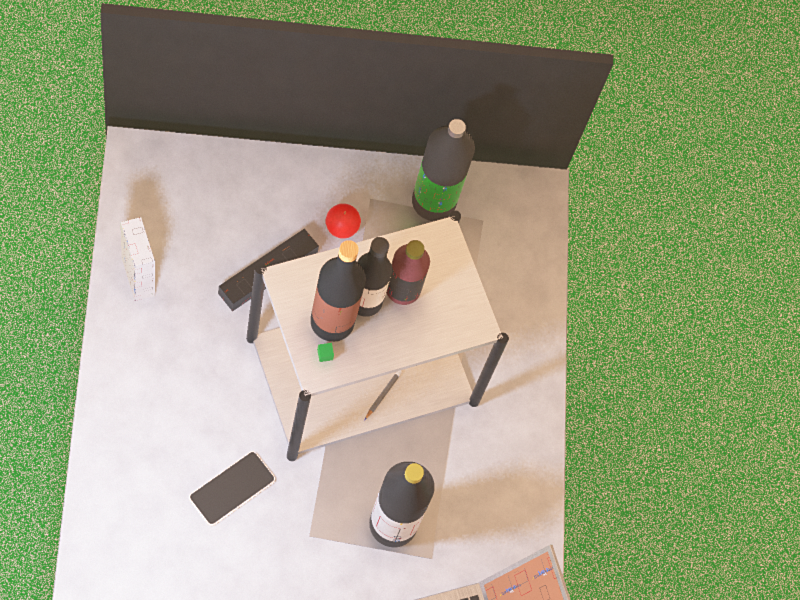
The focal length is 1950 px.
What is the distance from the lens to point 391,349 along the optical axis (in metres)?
3.31

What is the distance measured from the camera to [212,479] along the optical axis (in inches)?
138.76

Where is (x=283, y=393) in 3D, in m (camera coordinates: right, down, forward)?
(-0.214, 0.172, 3.594)

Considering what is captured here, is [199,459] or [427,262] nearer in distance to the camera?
[427,262]

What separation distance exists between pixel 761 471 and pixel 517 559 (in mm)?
1147

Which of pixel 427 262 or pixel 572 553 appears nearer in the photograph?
pixel 427 262

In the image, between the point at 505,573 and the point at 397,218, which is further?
the point at 397,218

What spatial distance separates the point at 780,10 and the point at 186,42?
2.00 metres

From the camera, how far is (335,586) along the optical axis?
11.431 feet

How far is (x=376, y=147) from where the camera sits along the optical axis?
153.35 inches

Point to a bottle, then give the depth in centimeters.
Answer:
(408,273), 323.6 centimeters

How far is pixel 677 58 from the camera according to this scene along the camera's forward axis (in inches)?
193.11

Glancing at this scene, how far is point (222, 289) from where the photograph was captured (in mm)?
3635

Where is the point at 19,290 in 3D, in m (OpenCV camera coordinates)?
(-0.868, -0.022, 4.460)

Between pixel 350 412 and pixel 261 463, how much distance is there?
7.48 inches

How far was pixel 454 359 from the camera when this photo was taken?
3660mm

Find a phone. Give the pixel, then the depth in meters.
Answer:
(231, 488), 3.522 meters

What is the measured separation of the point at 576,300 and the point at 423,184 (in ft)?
3.39

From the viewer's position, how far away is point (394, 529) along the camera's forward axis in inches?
134.60
